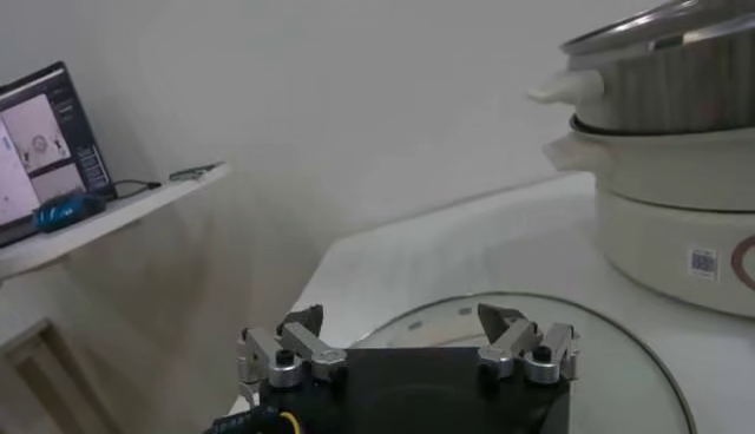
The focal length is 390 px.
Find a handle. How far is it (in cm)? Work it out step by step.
Pixel: (572, 87)
Opposite edges: (530, 90), (604, 86)
Apparent span = sqrt((604 - 530)**2 + (90 - 86)**2) = 74 px
Actual span ~ 6.1 cm
Depth = focal length * actual span / apparent span = 390 * 6.1 / 74 = 32.1 cm
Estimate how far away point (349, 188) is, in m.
0.746
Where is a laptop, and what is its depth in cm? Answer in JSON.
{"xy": [51, 158], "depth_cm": 74.1}
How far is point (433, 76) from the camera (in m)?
0.649
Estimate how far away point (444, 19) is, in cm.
61.6
